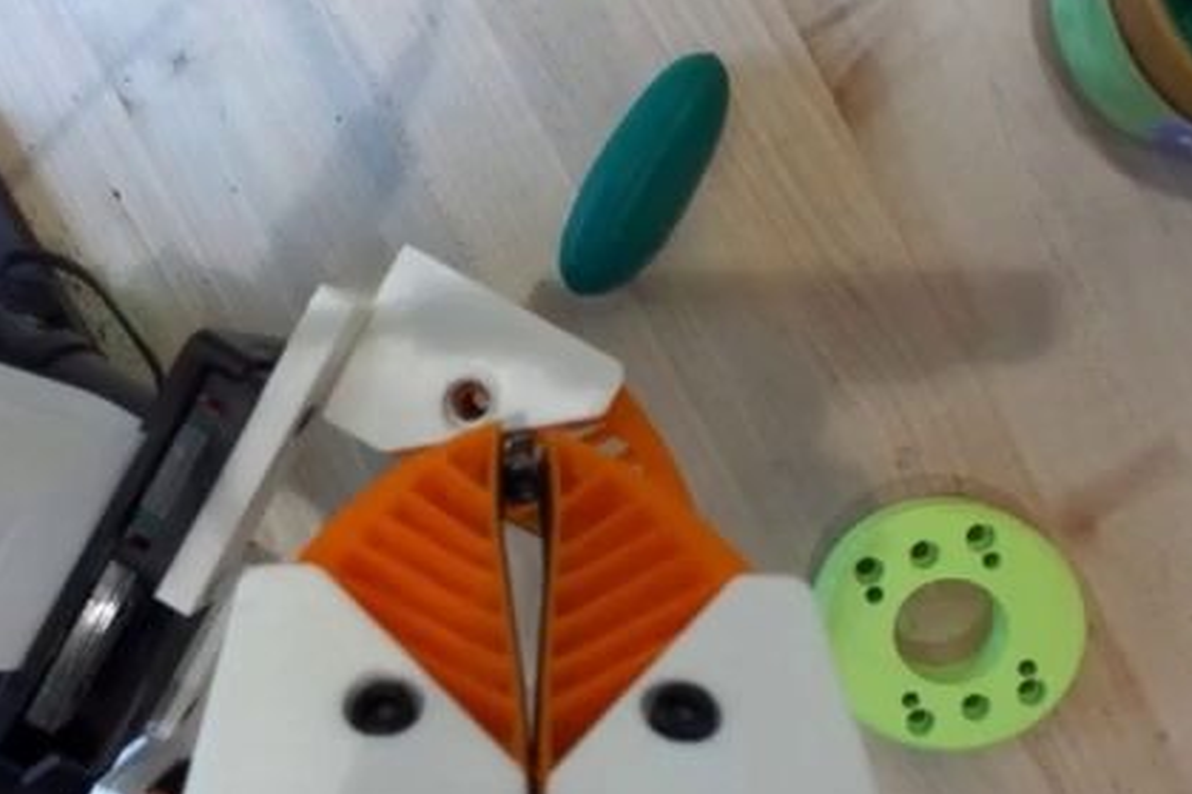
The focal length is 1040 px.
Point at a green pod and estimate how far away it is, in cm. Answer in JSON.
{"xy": [650, 169], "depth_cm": 34.0}
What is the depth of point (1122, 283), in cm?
35.1
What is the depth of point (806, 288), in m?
0.369
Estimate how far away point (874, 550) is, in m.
0.362
